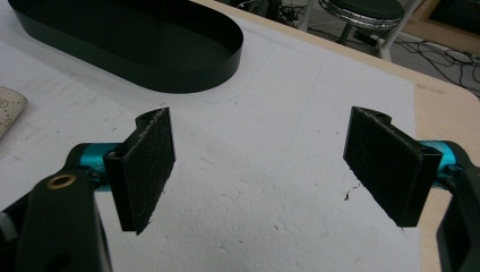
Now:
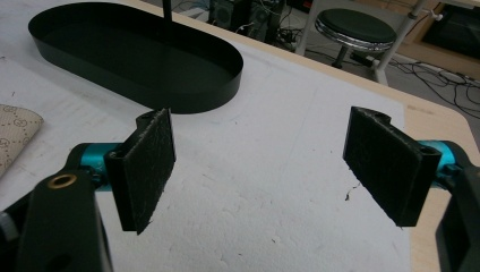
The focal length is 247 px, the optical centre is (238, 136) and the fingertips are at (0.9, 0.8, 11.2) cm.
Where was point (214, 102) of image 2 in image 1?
[212, 81]
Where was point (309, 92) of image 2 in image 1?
[313, 70]
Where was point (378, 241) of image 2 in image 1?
[386, 227]
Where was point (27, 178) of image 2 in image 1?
[11, 162]
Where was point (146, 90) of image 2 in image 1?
[140, 68]
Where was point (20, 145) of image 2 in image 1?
[3, 127]
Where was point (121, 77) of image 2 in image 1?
[112, 53]
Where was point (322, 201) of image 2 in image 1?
[327, 185]
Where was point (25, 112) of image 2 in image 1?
[6, 92]
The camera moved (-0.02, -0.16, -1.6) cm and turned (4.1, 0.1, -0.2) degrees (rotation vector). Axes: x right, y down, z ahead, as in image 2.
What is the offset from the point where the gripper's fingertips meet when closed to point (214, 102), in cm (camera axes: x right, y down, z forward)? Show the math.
Same point in image 1: (212, 81)
Lens distortion: small
Corrected for the turn = (212, 81) rotated by (-4.1, -0.1, 0.2) degrees = (212, 99)
Shift in y = 99 - 102 = -3 px, too small to triangulate
Estimated depth ≈ 28.8 cm
Right of the camera = (x - centre x) * depth / focal length = (214 - 238) * 28.8 / 247 = -2.8 cm
Down from the camera = (y - centre y) * depth / focal length = (102 - 136) * 28.8 / 247 = -4.0 cm
Offset = (right, down, depth) - fingertips = (-2.8, -4.0, 28.8) - (0.9, 0.8, 11.2) = (-3.7, -4.8, 17.6) cm
If I closed now, would that point be between the fingertips? no
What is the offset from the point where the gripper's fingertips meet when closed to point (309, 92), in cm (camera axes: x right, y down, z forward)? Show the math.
Same point in image 1: (313, 70)
Lens distortion: small
Corrected for the turn = (313, 70) rotated by (-4.1, -0.1, 0.2) degrees = (312, 89)
Shift in x = 312 - 309 = 3 px, too small to triangulate
Estimated depth ≈ 35.5 cm
Right of the camera = (x - centre x) * depth / focal length = (309 - 238) * 35.5 / 247 = 10.2 cm
Down from the camera = (y - centre y) * depth / focal length = (92 - 136) * 35.5 / 247 = -6.3 cm
Offset = (right, down, depth) - fingertips = (10.2, -6.3, 35.5) - (0.9, 0.8, 11.2) = (9.3, -7.1, 24.3) cm
If I closed now, would that point be between the fingertips? no
